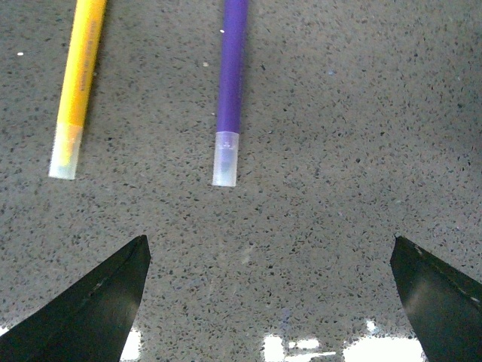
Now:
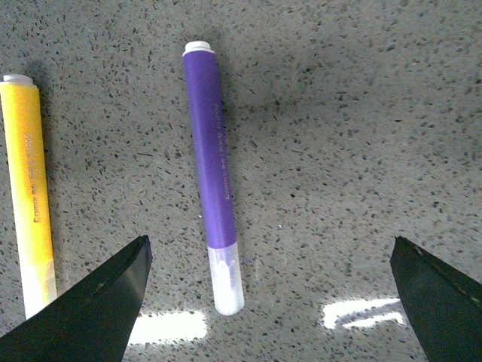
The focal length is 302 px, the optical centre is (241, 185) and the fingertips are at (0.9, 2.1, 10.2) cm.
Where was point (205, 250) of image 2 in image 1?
[211, 140]
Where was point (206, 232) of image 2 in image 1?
[217, 122]
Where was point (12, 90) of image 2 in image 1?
out of view
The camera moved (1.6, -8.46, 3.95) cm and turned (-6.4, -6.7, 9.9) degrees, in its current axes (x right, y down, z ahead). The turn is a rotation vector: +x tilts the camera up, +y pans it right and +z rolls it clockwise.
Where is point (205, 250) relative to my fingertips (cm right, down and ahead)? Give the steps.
Match in image 1: (211, 140)
Lens distortion: small
Without the rotation = (211, 140) rotated by (6.4, 6.7, -9.9) degrees = (236, 108)
Parallax in y = 108 − 250 = -142 px
Pixels from centre = 108 − 185 = -77 px
Depth = (focal length × move down − pixels from centre × move ahead) ÷ parallax = (302 × (-8.46) − (-77) × 3.95) ÷ (-142) = (-2554.92 − (-304.15)) ÷ (-142) = -2250.77 ÷ (-142) = 15.9 cm
Right of the camera = (x − centre x) × depth ÷ focal length = (205 − 241) × 15.9 ÷ 302 = -1.9 cm
Down from the camera = (y − centre y) × depth ÷ focal length = (250 − 185) × 15.9 ÷ 302 = 3.4 cm
From the fingertips = (right, down, depth) − fingertips = (-1.9, 3.4, 15.9) − (0.9, 2.1, 10.2) = (-2.8, 1.3, 5.7) cm
Would closing now pinch that exact spot? no
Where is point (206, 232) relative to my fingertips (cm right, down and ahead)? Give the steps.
Match in image 1: (217, 122)
Lens distortion: small
Without the rotation = (217, 122) rotated by (6.4, 6.7, -9.9) degrees = (238, 89)
Parallax in y = 89 − 232 = -143 px
Pixels from centre = 89 − 185 = -96 px
Depth = (focal length × move down − pixels from centre × move ahead) ÷ parallax = (302 × (-8.46) − (-96) × 3.95) ÷ (-143) = (-2554.92 − (-379.2)) ÷ (-143) = -2175.72 ÷ (-143) = 15.2 cm
Right of the camera = (x − centre x) × depth ÷ focal length = (206 − 241) × 15.2 ÷ 302 = -1.8 cm
Down from the camera = (y − centre y) × depth ÷ focal length = (232 − 185) × 15.2 ÷ 302 = 2.4 cm
From the fingertips = (right, down, depth) − fingertips = (-1.8, 2.4, 15.2) − (0.9, 2.1, 10.2) = (-2.7, 0.3, 5.0) cm
Would closing now pinch that exact spot? no
